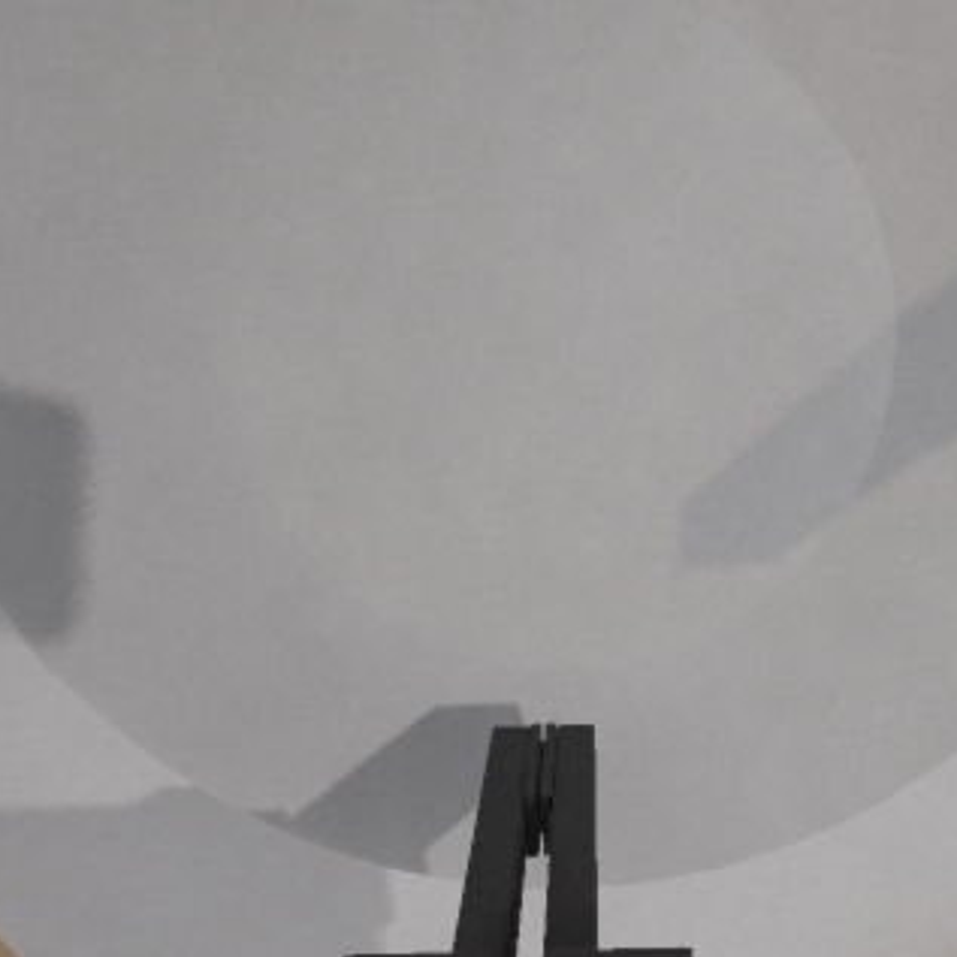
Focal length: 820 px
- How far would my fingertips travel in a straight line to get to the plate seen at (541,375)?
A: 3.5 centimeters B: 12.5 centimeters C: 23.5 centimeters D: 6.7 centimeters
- D
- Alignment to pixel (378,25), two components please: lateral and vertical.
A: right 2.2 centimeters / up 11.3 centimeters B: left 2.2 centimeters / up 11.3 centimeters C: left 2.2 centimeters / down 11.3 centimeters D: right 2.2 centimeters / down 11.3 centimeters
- B
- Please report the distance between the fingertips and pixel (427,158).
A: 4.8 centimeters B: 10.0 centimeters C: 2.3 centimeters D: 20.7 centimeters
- B
